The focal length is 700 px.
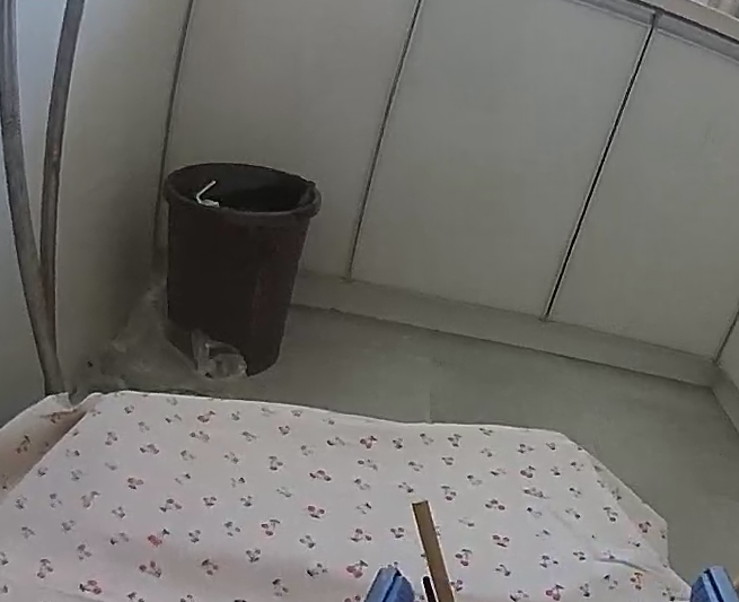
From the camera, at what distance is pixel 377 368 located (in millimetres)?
1256

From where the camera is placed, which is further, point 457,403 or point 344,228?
point 344,228

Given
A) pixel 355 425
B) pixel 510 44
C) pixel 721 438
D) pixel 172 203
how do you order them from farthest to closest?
pixel 721 438
pixel 510 44
pixel 172 203
pixel 355 425

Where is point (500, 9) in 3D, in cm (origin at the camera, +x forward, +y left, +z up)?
(111.6, -19.5, 50.6)

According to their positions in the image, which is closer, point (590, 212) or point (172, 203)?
point (172, 203)

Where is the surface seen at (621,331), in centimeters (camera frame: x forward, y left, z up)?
(136.9, -51.5, -5.7)

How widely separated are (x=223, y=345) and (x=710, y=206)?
925 millimetres

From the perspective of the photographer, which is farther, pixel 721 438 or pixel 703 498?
pixel 721 438

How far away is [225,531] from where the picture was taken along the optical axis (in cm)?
49.5

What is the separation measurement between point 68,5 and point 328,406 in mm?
754

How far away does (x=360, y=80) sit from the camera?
3.904 feet

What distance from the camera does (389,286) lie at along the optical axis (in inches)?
53.48

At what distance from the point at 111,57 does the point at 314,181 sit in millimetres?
475

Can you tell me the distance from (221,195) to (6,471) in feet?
2.397

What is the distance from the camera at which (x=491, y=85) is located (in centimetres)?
117.4

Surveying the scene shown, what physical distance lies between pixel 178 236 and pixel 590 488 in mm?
735

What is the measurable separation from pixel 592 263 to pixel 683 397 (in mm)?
367

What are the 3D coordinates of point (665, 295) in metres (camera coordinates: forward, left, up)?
(1.321, -0.592, 0.021)

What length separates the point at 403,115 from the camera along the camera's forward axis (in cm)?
121.0

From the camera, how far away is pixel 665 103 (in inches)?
45.42

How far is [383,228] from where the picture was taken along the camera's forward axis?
1.306m

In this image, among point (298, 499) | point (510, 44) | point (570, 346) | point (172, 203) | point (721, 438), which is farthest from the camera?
point (570, 346)

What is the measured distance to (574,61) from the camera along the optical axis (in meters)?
1.141
